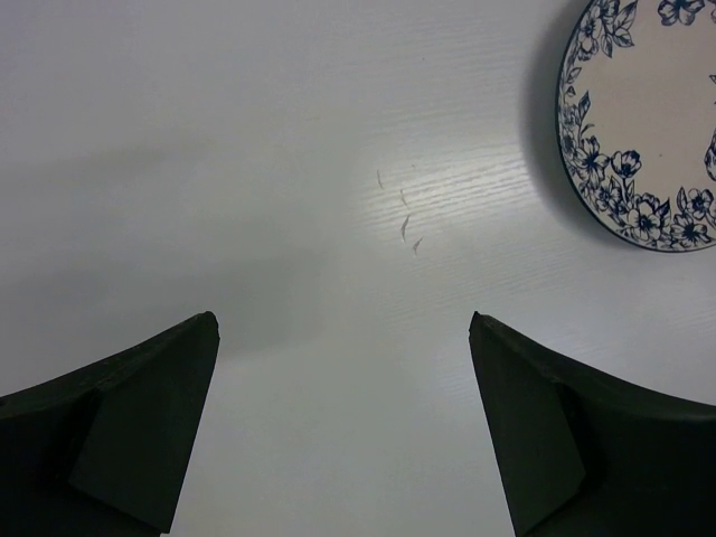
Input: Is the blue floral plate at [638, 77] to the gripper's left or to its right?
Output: From what I can see, right.
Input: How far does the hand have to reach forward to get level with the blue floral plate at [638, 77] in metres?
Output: It's 0.234 m.
